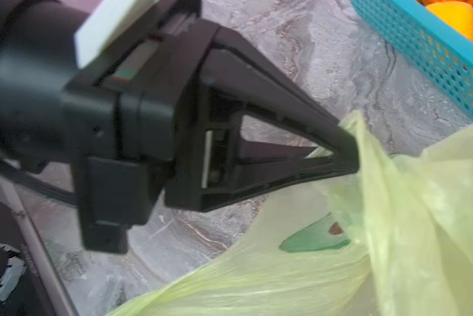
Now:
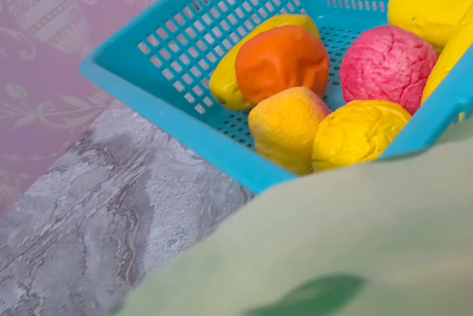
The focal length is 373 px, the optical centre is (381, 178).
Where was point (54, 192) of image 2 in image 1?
[228, 5]
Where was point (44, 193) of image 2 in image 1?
[220, 3]
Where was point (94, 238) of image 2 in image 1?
[266, 49]
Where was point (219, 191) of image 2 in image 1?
[368, 49]
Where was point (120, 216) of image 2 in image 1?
[286, 41]
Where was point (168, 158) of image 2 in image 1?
[326, 11]
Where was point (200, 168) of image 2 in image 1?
[353, 27]
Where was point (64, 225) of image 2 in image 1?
[240, 32]
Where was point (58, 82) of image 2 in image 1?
out of view
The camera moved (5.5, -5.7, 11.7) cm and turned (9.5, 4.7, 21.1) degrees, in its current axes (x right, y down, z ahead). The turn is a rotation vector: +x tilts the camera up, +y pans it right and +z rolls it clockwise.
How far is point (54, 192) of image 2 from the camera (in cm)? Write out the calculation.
Same point in image 1: (228, 5)
Lens distortion: small, but non-square pixels can throw off triangulation
Depth: about 42.5 cm
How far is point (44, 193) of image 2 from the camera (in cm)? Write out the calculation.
Same point in image 1: (220, 3)
Lens distortion: small, but non-square pixels can throw off triangulation
Depth: about 43.5 cm
